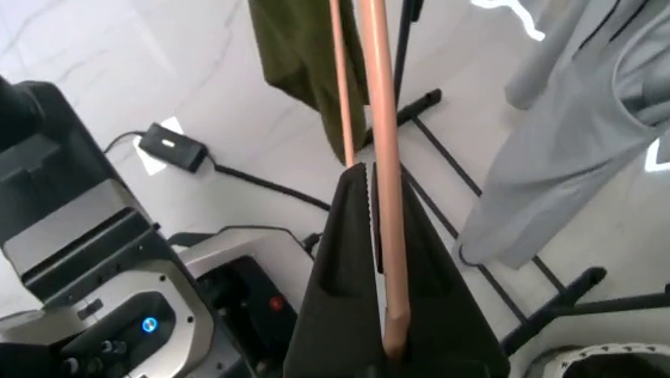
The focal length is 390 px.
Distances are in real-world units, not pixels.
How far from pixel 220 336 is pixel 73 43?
4.849 ft

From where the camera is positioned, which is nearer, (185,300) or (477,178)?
(185,300)

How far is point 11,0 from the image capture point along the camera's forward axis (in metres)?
1.50

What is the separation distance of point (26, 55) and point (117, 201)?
137.4 cm

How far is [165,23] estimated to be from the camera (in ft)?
4.79

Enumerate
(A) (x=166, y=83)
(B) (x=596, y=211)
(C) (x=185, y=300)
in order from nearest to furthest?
(C) (x=185, y=300) → (B) (x=596, y=211) → (A) (x=166, y=83)

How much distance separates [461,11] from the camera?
1440mm

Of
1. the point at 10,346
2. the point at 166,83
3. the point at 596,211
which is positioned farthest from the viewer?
the point at 166,83

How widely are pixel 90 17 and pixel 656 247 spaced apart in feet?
6.89

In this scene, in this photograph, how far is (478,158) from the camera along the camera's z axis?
4.022 feet

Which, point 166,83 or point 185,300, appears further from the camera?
point 166,83

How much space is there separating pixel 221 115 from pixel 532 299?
1121mm

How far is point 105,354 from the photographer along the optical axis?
0.41 m

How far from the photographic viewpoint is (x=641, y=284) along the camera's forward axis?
107.2 centimetres

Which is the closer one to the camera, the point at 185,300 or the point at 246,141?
the point at 185,300

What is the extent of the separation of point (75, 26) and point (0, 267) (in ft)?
2.98

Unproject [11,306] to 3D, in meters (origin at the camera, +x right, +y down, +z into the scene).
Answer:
(-0.935, 0.340, 1.099)

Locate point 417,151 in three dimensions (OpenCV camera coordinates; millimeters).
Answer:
(266, -123, 1243)

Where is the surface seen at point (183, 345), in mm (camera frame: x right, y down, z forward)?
(-167, 171, 422)

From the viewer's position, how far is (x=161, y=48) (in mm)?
1416

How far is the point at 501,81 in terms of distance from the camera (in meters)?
1.32

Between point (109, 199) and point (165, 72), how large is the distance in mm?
1057

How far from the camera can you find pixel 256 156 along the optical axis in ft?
4.13
